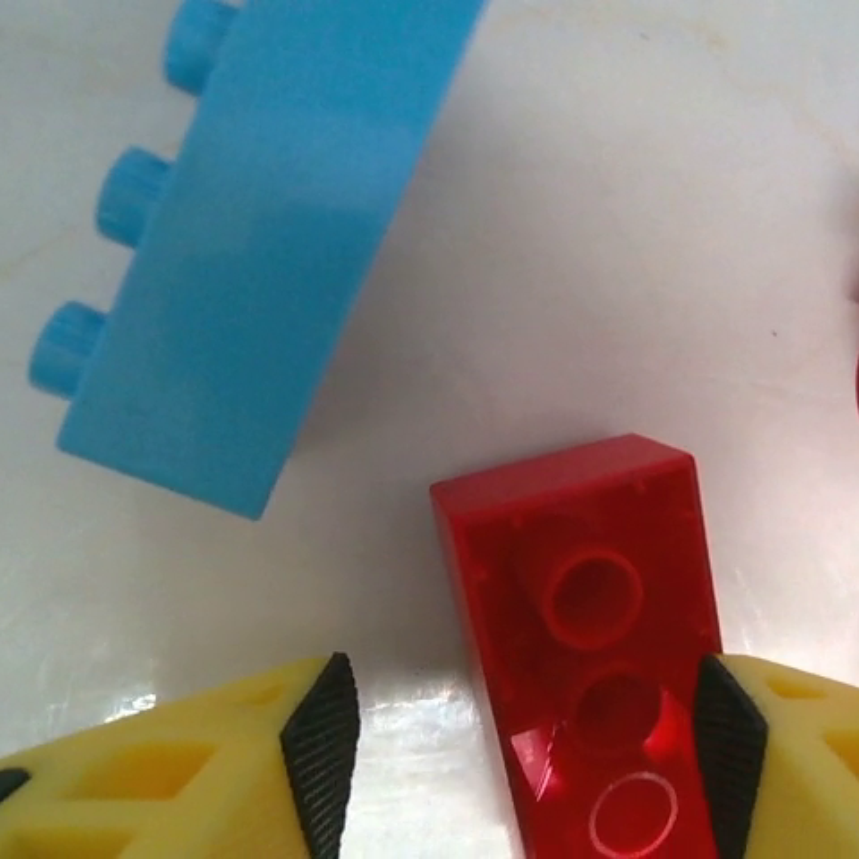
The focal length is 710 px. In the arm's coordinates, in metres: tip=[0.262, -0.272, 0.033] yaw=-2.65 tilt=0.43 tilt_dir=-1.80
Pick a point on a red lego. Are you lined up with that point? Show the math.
Red lego: pixel (593, 627)
Where the gripper would land: (524, 690)
Gap right in the picture ≈ 0.006 m
Gap up in the picture ≈ 0.011 m
Picture right, in the arm's axes = (cos(yaw), sin(yaw)) = (cos(-2.65), sin(-2.65)) = (-0.882, -0.472)
Picture up, in the arm's axes = (-sin(yaw), cos(yaw)) = (0.472, -0.882)
Move = gap right × picture right + gap up × picture up = 0.006 × (-0.882, -0.472) + 0.011 × (0.472, -0.882) = (0.000, -0.013) m
Goal = tip + move = (0.262, -0.272) + (0.000, -0.013) = (0.262, -0.285) m
Length of the move = √(0.000² + (-0.013)²) = 0.013 m
Lined up (within 0.02 m)? 0.013 < 0.02, so yes
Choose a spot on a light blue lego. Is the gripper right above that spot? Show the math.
Light blue lego: pixel (263, 235)
Where the gripper would land: (524, 690)
Gap right in the picture ≈ -0.029 m
Gap up in the picture ≈ 0.056 m
Picture right, in the arm's axes = (cos(yaw), sin(yaw)) = (cos(-2.65), sin(-2.65)) = (-0.882, -0.472)
Picture up, in the arm's axes = (-sin(yaw), cos(yaw)) = (0.472, -0.882)
Move = gap right × picture right + gap up × picture up = -0.029 × (-0.882, -0.472) + 0.056 × (0.472, -0.882) = (0.052, -0.036) m
Goal = tip + move = (0.262, -0.272) + (0.052, -0.036) = (0.314, -0.308) m
Length of the move = √(0.052² + (-0.036)²) = 0.063 m
Lined up (within 0.02 m)? 0.063 ≥ 0.02, so no
